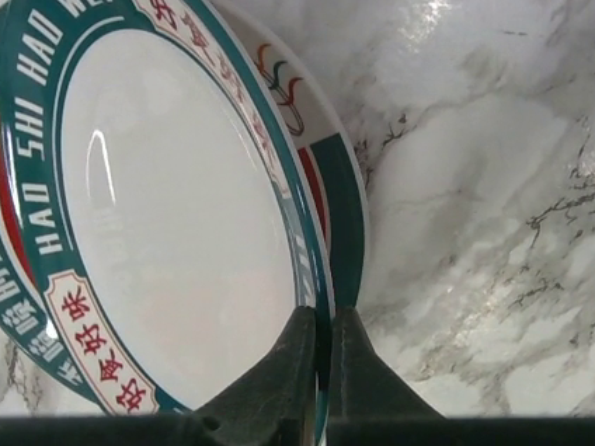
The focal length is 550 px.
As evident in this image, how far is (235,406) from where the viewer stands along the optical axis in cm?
8.3

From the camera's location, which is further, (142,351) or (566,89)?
(142,351)

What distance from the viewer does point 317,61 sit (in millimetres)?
217

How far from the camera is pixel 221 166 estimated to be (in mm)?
205

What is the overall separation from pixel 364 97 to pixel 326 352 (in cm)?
13.3

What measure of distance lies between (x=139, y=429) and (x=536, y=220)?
0.202m

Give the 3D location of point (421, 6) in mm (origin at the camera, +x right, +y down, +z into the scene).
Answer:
(45, -79, 199)

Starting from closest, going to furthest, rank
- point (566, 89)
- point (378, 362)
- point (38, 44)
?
point (378, 362), point (566, 89), point (38, 44)

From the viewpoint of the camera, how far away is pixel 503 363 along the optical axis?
230mm

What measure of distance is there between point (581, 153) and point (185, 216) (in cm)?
15.5

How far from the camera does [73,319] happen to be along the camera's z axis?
264 mm

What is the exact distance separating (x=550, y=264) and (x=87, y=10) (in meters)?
0.195

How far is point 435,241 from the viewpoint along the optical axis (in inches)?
8.79

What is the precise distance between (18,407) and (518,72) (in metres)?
0.321

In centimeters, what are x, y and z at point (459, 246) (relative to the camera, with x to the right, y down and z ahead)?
(6.6, 1.0, 22.1)

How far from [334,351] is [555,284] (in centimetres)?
14.1

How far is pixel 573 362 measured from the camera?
0.219 m

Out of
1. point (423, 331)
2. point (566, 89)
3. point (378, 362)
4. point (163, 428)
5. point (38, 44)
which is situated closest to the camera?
point (163, 428)

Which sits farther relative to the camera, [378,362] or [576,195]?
[576,195]

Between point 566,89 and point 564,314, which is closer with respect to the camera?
point 566,89

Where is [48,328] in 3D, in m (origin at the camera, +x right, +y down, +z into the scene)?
(-0.119, 0.051, 0.274)

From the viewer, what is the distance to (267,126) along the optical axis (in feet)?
0.431

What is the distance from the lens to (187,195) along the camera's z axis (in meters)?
0.222
